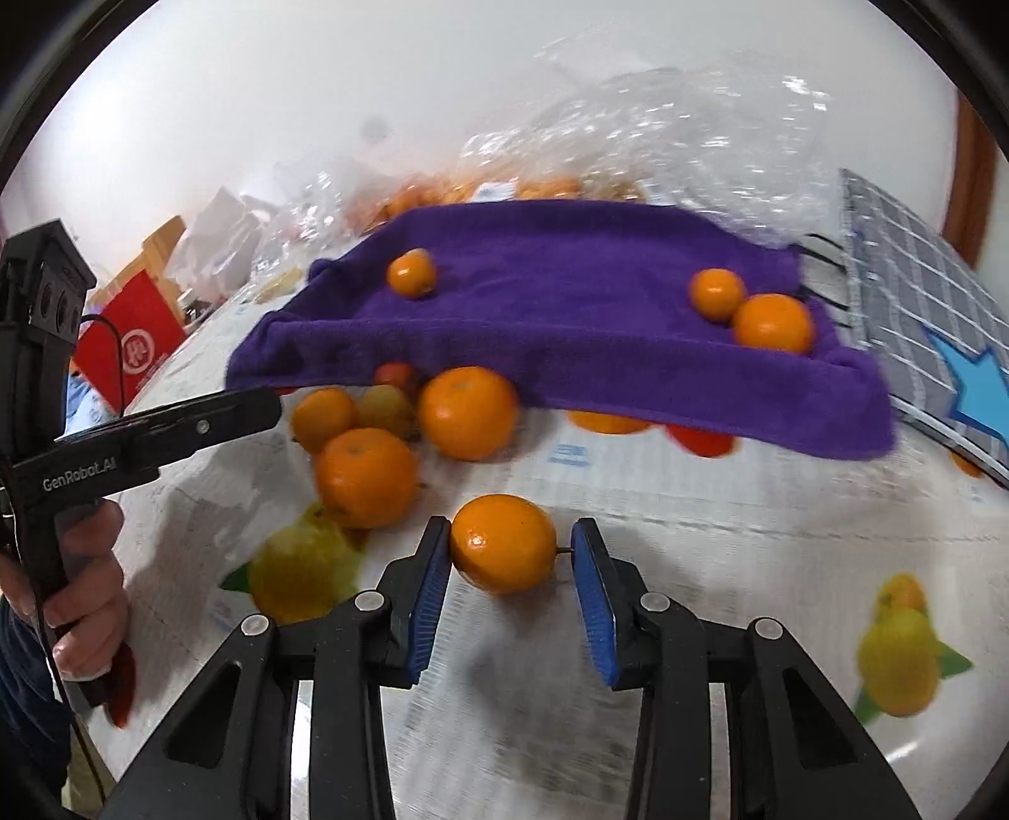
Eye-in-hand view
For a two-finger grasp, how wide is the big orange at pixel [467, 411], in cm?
around 4.0 centimetres

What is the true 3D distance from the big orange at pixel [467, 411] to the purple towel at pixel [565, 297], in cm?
around 12.5 centimetres

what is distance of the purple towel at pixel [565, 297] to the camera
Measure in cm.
around 23.3 centimetres

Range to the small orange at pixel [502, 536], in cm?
around 10.4 centimetres

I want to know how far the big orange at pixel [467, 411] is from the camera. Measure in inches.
around 5.8 inches

